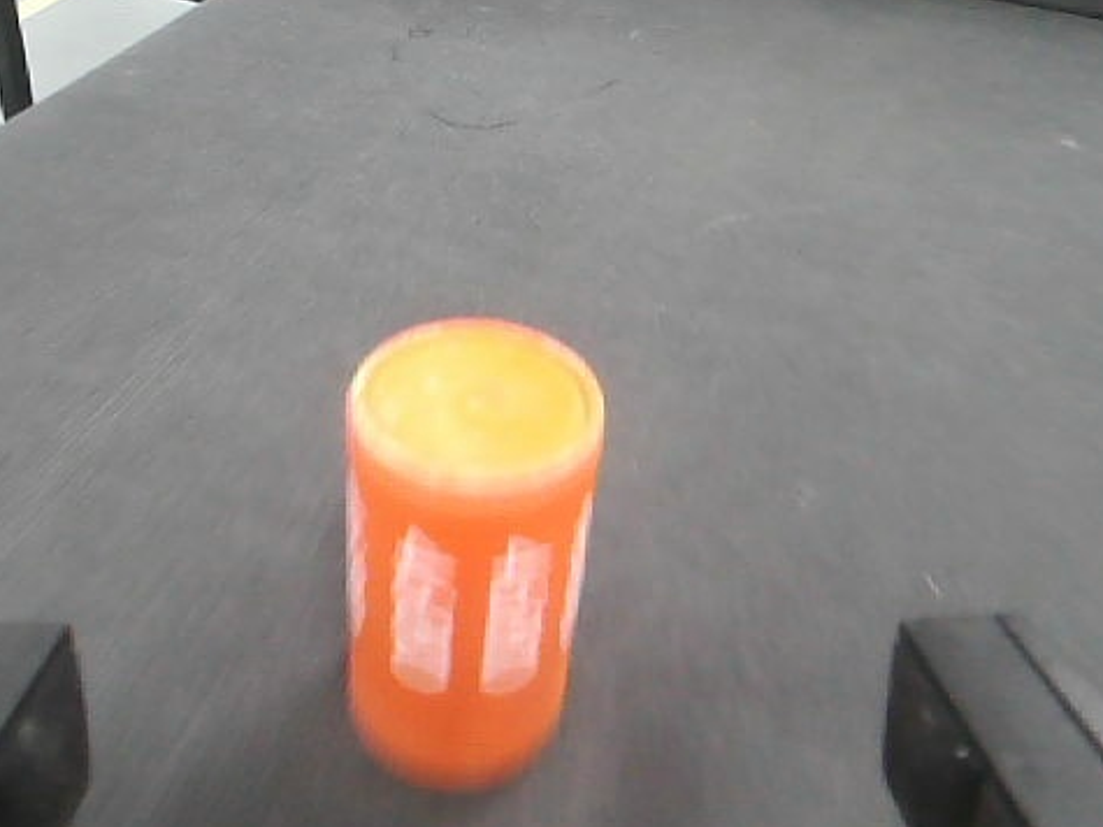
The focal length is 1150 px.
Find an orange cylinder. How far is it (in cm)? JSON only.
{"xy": [474, 414], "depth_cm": 24.4}
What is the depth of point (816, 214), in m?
0.41
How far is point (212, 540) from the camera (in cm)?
30.2
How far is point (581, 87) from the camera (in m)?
0.48
